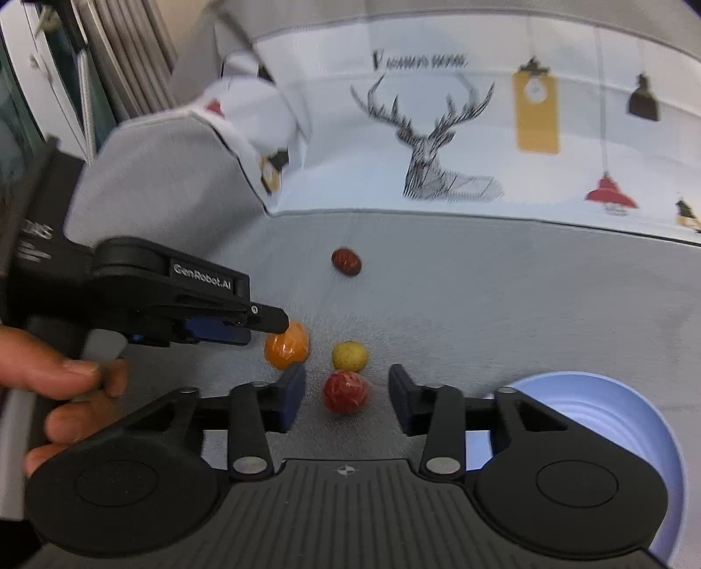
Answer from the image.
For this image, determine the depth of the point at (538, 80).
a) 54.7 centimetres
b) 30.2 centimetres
b
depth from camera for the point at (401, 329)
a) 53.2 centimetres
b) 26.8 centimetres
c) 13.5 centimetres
b
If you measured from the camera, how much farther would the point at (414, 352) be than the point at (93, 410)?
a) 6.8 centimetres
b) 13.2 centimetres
b
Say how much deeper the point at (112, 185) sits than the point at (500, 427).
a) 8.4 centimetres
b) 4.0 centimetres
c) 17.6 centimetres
c
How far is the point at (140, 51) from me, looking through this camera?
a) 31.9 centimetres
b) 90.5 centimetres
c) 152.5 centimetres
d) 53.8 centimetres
d
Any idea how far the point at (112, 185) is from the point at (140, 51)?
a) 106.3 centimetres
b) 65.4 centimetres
b
